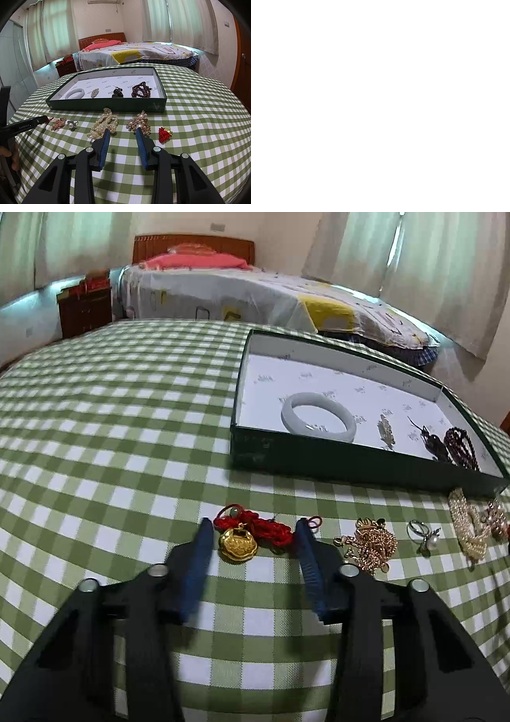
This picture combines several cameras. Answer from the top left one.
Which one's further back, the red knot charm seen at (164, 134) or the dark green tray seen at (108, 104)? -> I think the dark green tray.
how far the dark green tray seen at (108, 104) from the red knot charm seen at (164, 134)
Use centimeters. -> Close to 12 cm.
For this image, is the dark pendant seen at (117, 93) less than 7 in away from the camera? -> No.
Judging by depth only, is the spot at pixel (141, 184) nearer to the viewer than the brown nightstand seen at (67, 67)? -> Yes.
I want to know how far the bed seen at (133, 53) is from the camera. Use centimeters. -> The bed seen at (133, 53) sits about 59 cm away.
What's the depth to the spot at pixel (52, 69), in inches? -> The depth is 73 in.
